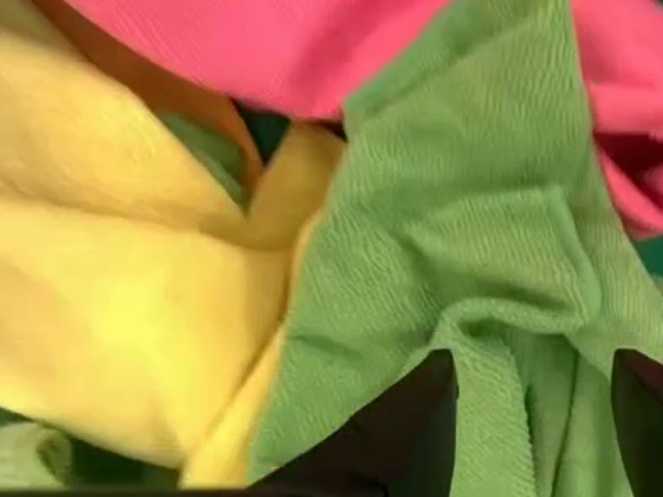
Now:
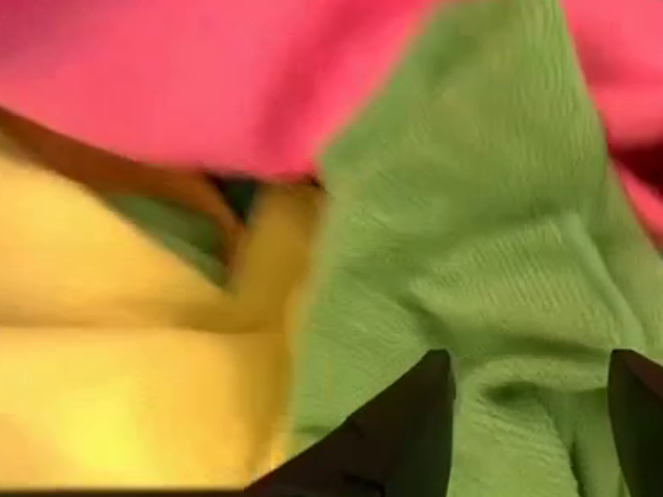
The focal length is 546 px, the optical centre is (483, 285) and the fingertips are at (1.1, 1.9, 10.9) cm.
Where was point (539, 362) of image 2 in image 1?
[510, 305]
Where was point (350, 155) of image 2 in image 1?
[372, 106]
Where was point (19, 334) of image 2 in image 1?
[72, 215]
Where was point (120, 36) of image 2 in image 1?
out of view
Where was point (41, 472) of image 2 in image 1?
[70, 340]
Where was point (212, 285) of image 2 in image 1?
[232, 202]
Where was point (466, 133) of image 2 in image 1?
[475, 103]
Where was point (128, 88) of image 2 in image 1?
[198, 25]
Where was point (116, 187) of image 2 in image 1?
[164, 110]
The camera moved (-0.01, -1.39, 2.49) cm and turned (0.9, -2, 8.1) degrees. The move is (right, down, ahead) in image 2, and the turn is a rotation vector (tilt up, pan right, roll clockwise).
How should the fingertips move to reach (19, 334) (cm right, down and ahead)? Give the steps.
Match in image 1: (72, 215)
Lens distortion: small
With the camera's turn undone = (72, 215) rotated by (-0.9, 2, -8.1) degrees = (97, 281)
Disparity in x = 97 - 19 = 78 px
Pixels from centre = 97 - 483 = -386 px
Depth = (focal length * move right - pixels from centre * move ahead) / disparity = (546 * (-0.01) - (-386) * 2.49) / 78 = (-5.46 - (-961.14)) / 78 = 955.68 / 78 = 12.3 cm
Right of the camera = (x - centre x) * depth / focal length = (19 - 483) * 12.3 / 546 = -10.5 cm
Down from the camera = (y - centre y) * depth / focal length = (334 - 285) * 12.3 / 546 = 1.1 cm
From the fingertips = (right, down, depth) - fingertips = (-10.5, 1.1, 12.3) - (1.1, 1.9, 10.9) = (-11.6, -0.8, 1.4) cm
Would the fingertips close on that exact spot? no
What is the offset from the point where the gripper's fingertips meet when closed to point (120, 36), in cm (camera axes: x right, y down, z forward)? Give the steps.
Match in image 1: out of view, so can't triangulate
Depth by eye: about 12.2 cm
Right of the camera = (x - centre x) * depth / focal length = (120 - 483) * 12.2 / 546 = -8.1 cm
Down from the camera = (y - centre y) * depth / focal length = (36 - 285) * 12.2 / 546 = -5.6 cm
From the fingertips = (right, down, depth) - fingertips = (-8.1, -5.6, 12.2) - (1.1, 1.9, 10.9) = (-9.2, -7.5, 1.3) cm
Would the fingertips close on that exact spot? no
